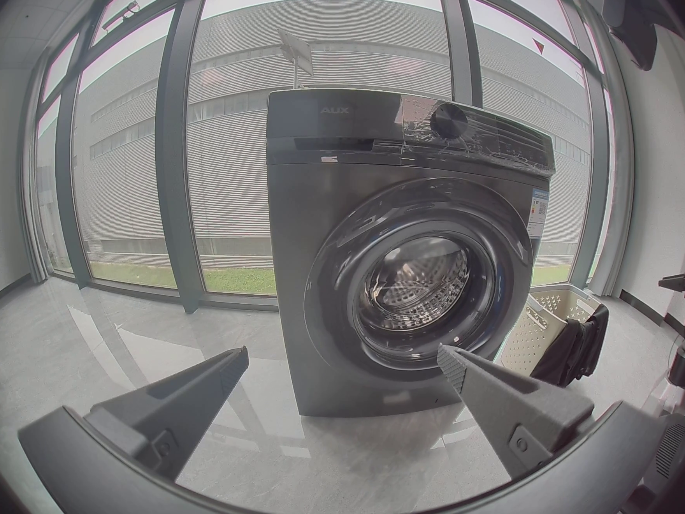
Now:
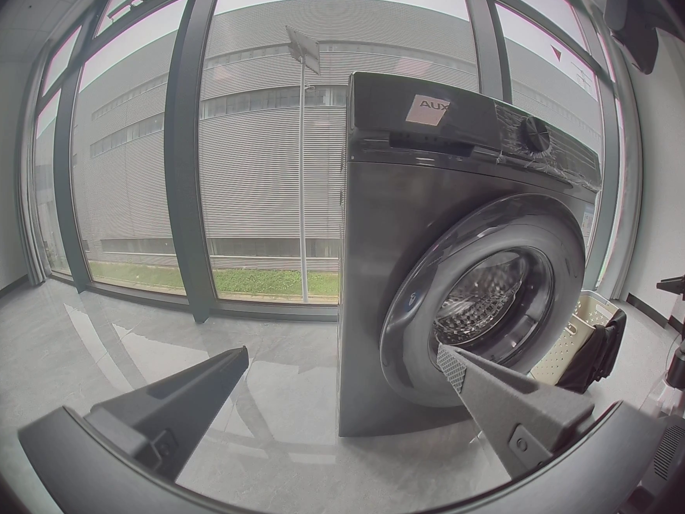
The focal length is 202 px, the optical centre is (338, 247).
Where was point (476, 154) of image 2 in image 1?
[377, 147]
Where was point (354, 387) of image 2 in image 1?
[300, 364]
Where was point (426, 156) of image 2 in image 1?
[331, 154]
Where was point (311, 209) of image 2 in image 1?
hidden
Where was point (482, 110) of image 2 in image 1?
[387, 105]
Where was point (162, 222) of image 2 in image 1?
[160, 222]
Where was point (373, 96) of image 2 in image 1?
[285, 110]
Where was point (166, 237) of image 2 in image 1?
[163, 237]
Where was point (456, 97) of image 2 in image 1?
[359, 98]
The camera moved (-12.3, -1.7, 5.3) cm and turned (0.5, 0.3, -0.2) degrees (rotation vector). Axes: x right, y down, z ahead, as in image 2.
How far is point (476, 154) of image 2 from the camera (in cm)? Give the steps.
In image 1: (377, 147)
Lens distortion: too large to triangulate
Depth by eye ≈ 22.6 cm
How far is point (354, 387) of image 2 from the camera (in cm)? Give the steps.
In image 1: (300, 364)
Lens distortion: too large to triangulate
Depth by eye ≈ 36.7 cm
